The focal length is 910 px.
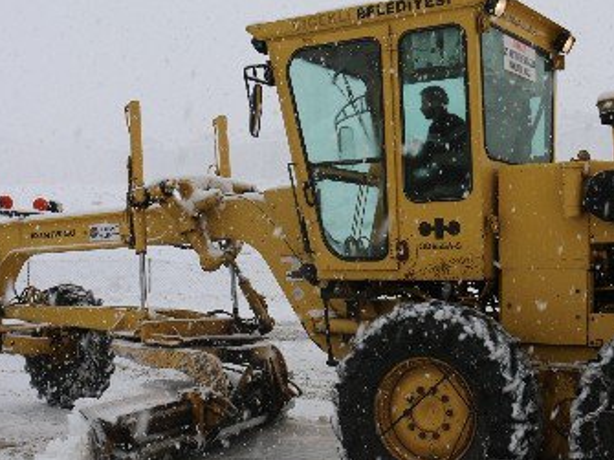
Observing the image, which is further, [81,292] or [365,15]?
[81,292]

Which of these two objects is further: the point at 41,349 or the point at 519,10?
the point at 41,349

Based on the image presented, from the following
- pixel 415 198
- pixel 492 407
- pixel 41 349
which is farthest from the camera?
pixel 41 349

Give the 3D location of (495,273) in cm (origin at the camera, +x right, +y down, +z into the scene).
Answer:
(107, 26, 534)

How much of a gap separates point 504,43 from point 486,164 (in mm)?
790

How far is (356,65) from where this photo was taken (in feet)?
18.6

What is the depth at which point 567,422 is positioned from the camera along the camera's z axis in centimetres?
505

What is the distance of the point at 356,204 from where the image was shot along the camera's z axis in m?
5.75

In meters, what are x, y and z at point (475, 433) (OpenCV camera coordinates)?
(0.85, 1.03, 4.68)

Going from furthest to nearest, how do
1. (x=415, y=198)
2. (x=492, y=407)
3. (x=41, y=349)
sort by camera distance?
(x=41, y=349)
(x=415, y=198)
(x=492, y=407)

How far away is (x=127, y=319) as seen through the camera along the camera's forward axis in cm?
720

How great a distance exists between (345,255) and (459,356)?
1.27 meters

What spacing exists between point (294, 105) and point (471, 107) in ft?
3.83

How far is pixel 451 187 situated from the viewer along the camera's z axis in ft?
17.7

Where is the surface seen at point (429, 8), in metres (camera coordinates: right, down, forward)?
(0.69, -1.25, 5.37)

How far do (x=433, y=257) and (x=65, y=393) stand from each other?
4534mm

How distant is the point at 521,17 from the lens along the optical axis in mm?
5776

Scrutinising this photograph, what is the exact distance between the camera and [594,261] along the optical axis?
5.11 m

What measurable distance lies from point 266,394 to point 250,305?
34.1 inches

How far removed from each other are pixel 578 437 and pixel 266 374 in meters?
3.29

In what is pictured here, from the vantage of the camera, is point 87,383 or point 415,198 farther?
point 87,383

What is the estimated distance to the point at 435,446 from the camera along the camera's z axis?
487 centimetres

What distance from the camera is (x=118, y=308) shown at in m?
7.39
